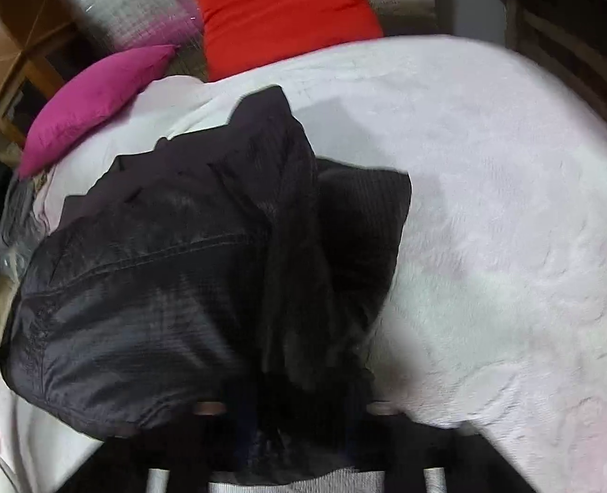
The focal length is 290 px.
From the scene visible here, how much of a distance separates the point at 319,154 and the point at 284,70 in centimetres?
24.8

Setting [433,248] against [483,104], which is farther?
[483,104]

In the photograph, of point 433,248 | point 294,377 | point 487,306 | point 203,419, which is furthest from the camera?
point 433,248

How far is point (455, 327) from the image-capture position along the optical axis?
0.130 metres

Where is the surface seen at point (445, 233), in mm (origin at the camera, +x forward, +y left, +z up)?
(162, -86, 10)

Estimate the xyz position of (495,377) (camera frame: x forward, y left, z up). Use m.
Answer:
(0.108, -0.096, -0.061)

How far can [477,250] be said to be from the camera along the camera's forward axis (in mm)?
148

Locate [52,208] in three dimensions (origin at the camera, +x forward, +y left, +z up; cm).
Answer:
(50.0, 60.4, 11.4)

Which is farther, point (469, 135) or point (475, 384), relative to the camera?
point (469, 135)

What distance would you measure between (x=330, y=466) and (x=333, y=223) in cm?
12.1

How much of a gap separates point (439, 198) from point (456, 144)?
6.5 centimetres

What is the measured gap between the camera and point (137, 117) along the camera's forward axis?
16.20 inches

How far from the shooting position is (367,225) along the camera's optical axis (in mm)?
156

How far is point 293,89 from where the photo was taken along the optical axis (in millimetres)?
338

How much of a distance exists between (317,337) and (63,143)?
63.3 cm

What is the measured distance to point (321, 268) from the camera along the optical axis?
135 mm

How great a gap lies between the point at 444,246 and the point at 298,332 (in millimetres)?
101

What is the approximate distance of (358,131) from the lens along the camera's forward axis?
0.245 meters

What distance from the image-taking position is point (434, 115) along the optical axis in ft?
0.748

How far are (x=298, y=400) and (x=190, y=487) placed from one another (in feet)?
0.202

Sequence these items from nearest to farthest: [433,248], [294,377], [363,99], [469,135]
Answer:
[294,377]
[433,248]
[469,135]
[363,99]

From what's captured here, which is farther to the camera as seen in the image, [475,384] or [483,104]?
[483,104]

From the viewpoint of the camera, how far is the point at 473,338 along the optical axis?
123 millimetres
